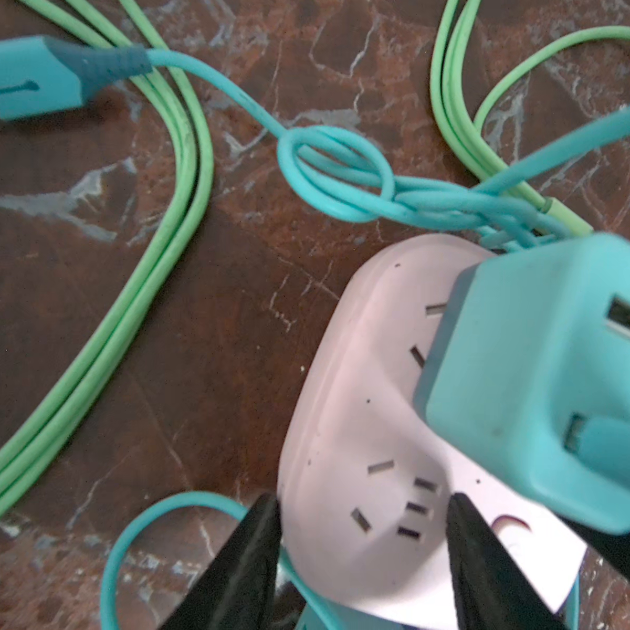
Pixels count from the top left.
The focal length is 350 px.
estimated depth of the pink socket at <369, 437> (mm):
91
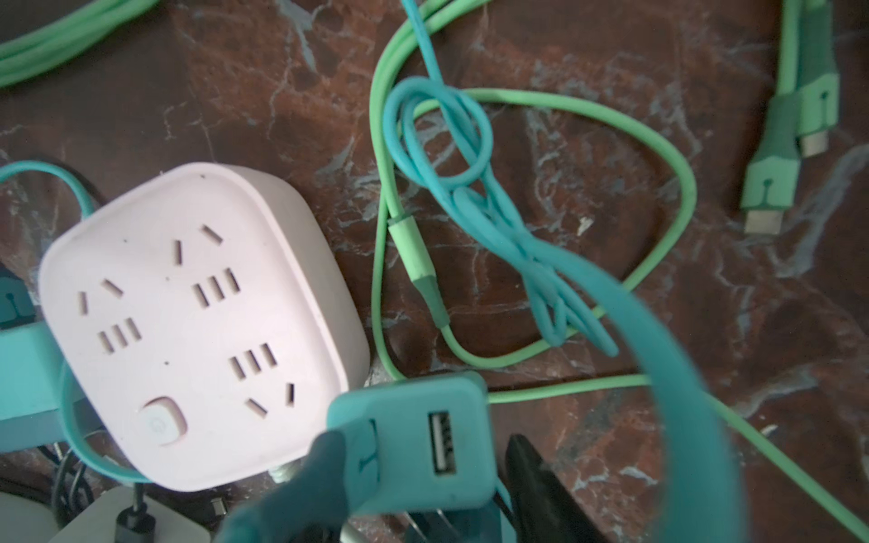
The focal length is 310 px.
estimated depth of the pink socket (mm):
101
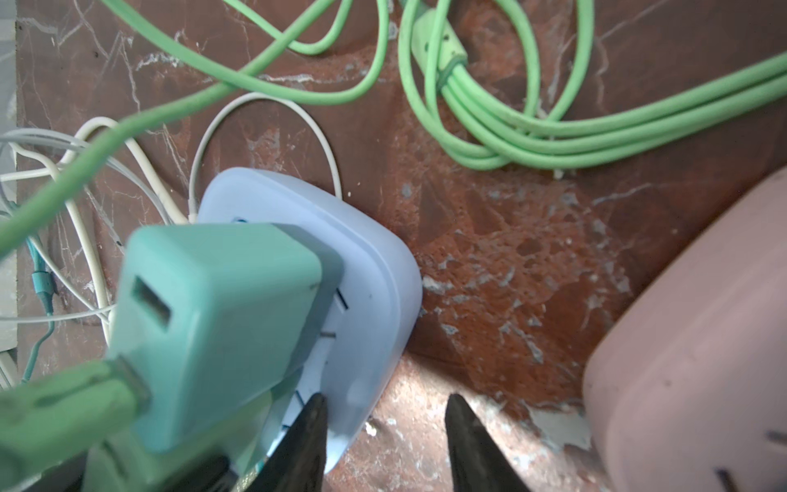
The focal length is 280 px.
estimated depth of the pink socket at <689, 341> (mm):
56
